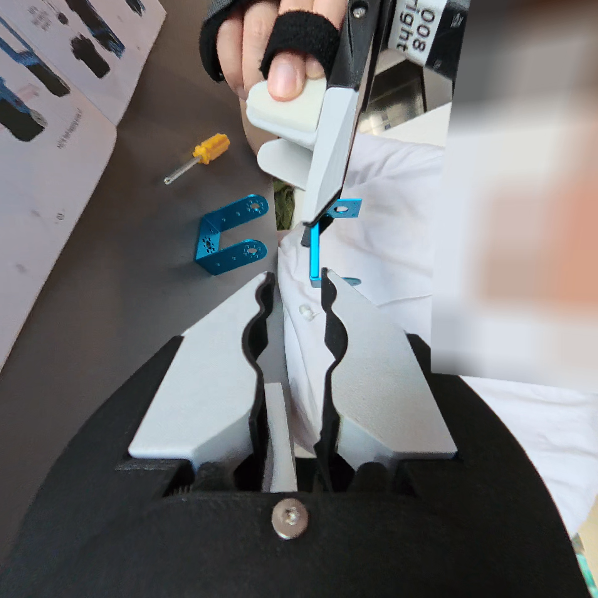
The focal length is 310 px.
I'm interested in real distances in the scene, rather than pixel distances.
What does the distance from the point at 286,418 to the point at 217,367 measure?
29.0cm

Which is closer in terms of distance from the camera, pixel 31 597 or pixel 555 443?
pixel 31 597

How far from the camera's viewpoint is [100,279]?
0.608 feet

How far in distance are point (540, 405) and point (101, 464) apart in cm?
34.3

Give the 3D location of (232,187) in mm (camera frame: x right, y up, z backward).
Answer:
(-79, 131, -373)

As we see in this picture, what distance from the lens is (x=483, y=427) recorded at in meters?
0.068

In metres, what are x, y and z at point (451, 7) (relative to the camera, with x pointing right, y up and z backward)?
(0.088, 0.168, -0.181)

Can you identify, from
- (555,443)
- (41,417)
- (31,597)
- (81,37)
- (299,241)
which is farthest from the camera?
(299,241)

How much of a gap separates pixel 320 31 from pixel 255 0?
0.059m

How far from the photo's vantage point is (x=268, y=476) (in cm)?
28.7

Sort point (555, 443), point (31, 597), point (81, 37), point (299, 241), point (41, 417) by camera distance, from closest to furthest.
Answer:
point (31, 597), point (41, 417), point (81, 37), point (555, 443), point (299, 241)

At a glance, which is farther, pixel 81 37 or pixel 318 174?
pixel 81 37

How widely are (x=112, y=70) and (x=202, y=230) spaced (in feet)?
0.433

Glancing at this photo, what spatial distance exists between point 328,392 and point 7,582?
0.205ft

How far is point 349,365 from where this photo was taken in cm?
8.3

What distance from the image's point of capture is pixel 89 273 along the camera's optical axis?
180 millimetres

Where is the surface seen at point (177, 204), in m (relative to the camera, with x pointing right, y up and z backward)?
(-0.105, 0.080, -0.269)

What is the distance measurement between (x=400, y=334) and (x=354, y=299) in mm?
23

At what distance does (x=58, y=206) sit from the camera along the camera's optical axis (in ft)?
0.549

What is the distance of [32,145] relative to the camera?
0.161 metres

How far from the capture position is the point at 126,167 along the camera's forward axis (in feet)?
0.743

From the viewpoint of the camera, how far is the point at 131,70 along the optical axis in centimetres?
25.9
